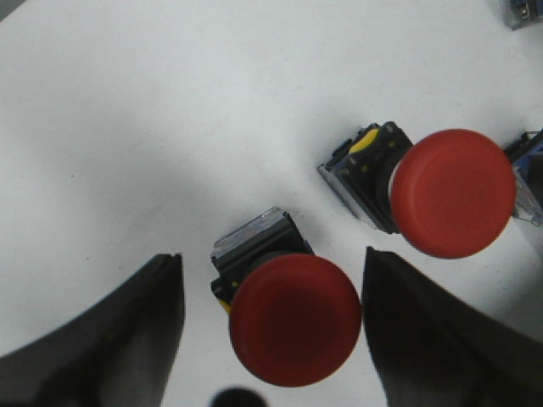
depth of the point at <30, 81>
Approximately 0.165 m.

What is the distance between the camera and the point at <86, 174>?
Approximately 0.172 m.

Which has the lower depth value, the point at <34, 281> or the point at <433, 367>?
The point at <433, 367>.

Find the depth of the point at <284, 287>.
Approximately 0.114 m.

